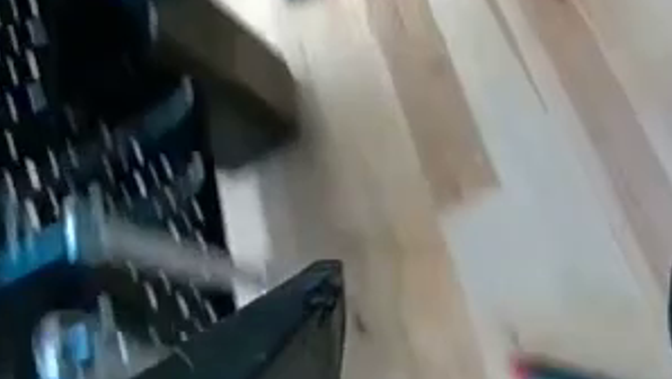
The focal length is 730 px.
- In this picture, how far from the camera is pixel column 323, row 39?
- ~55.1 centimetres
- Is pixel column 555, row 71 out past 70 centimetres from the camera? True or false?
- false
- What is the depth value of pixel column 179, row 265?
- ~27.8 centimetres
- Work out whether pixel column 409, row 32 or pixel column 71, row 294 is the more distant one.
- pixel column 409, row 32
